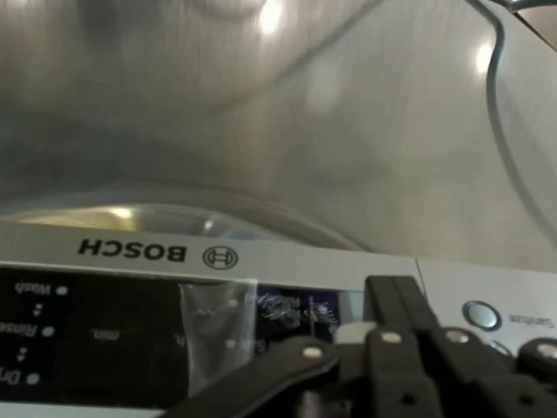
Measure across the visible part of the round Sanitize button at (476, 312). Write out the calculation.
Physical size: about 1.3 cm
Opposite edges: (463, 306), (500, 324)
Apparent size = sqrt((500 - 463)^2 + (324 - 306)^2) = 41 px
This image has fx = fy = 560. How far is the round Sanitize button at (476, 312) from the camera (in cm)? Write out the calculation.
Distance from the camera = focal length * physical size / apparent size = 560 * 1.3 / 41 = 17.8 cm
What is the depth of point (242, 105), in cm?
33.1
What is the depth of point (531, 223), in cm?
27.0
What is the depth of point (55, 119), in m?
0.287
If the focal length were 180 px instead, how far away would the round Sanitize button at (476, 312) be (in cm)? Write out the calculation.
Distance from the camera = focal length * physical size / apparent size = 180 * 1.3 / 41 = 5.7 cm
